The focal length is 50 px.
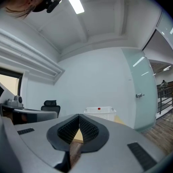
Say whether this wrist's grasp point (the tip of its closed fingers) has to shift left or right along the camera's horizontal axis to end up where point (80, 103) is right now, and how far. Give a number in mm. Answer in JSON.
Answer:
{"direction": "left", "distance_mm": 124}

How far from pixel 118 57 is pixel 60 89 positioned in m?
2.017

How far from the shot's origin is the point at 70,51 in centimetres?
179.0

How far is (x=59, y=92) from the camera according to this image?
1.491 metres

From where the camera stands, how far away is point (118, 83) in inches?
46.93

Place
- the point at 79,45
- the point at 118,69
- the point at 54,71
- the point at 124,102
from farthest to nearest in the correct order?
the point at 79,45 > the point at 54,71 > the point at 118,69 > the point at 124,102

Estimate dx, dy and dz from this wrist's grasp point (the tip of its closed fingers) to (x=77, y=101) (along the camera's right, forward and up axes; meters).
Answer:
(-0.210, 1.230, -0.363)

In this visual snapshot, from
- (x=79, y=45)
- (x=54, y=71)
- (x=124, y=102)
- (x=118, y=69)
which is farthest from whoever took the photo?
(x=79, y=45)

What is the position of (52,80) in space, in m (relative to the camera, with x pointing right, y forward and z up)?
(-1.174, 1.562, 0.229)

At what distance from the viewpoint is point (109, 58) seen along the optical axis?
131.9cm

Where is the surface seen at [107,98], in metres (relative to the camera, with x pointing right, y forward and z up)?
(0.518, 1.197, -0.296)

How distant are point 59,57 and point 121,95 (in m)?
2.607

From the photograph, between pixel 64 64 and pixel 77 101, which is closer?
pixel 77 101

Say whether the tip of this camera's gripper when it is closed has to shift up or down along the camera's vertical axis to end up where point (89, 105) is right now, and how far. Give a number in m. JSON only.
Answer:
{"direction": "down", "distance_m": 0.420}

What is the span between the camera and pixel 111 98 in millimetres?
1178

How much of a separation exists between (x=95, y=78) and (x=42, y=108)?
5.061 feet

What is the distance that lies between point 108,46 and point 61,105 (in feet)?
8.489

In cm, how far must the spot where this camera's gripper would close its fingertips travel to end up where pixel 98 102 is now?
121.3

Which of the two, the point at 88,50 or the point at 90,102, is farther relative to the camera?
the point at 88,50

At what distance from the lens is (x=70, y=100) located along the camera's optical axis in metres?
1.383

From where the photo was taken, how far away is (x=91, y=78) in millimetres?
1347

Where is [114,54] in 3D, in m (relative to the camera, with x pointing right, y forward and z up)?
(0.858, 1.302, 0.927)

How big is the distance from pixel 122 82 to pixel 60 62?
6.874ft

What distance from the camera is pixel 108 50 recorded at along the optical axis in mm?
1359

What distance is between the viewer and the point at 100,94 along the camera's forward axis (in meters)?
1.247

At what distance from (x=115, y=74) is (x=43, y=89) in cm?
202.8

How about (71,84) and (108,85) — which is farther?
(71,84)
